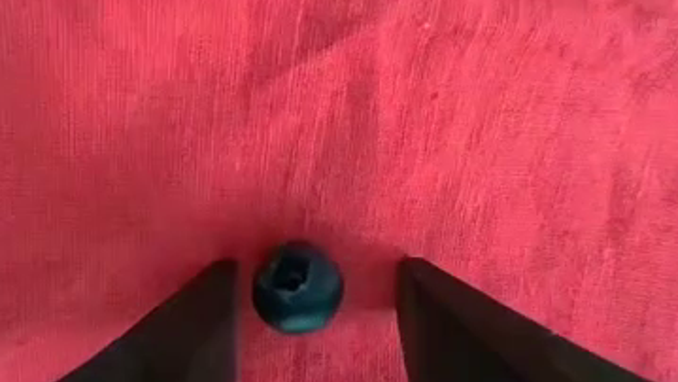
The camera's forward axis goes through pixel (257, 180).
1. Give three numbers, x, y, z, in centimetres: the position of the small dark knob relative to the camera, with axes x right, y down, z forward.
[0.5, 1.7, 9.8]
